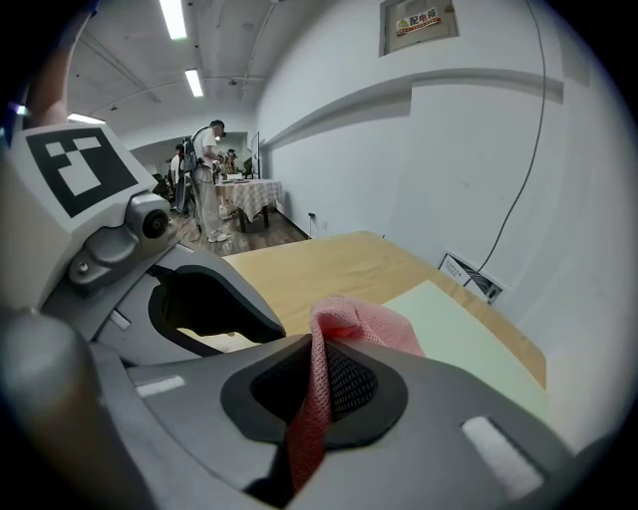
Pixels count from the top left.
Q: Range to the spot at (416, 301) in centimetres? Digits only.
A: 15.6
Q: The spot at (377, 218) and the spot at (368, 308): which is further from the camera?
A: spot at (377, 218)
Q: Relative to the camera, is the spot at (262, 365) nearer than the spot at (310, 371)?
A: yes
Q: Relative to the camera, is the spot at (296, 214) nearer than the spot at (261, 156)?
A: yes
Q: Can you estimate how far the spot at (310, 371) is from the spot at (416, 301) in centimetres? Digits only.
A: 14.1
